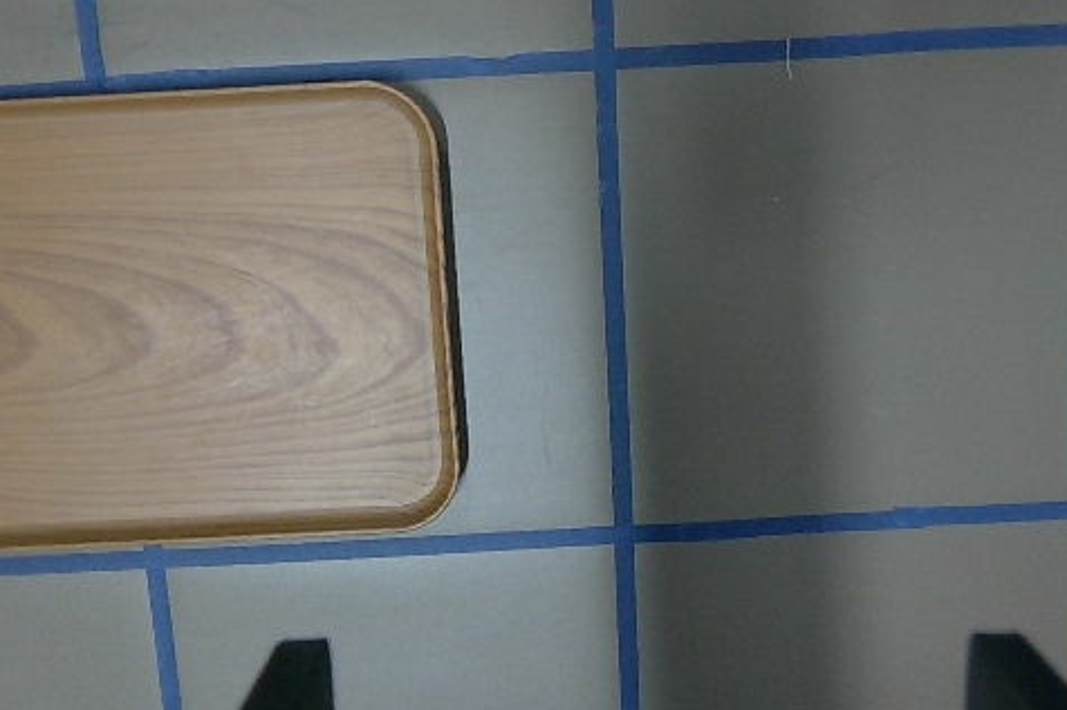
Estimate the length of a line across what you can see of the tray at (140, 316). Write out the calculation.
Physical span ~ 22.5 cm
Opposite edges: (133, 94), (154, 539)
Apparent span = sqrt((154 - 133)**2 + (539 - 94)**2) = 445 px
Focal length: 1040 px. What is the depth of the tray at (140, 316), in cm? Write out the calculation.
Distance = focal length * physical span / apparent span = 1040 * 22.5 / 445 = 52.6 cm
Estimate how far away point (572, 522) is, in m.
0.534
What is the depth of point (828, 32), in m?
0.493
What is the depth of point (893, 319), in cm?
51.7
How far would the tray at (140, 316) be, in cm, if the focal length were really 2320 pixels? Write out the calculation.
Distance = focal length * physical span / apparent span = 2320 * 22.5 / 445 = 117.3 cm
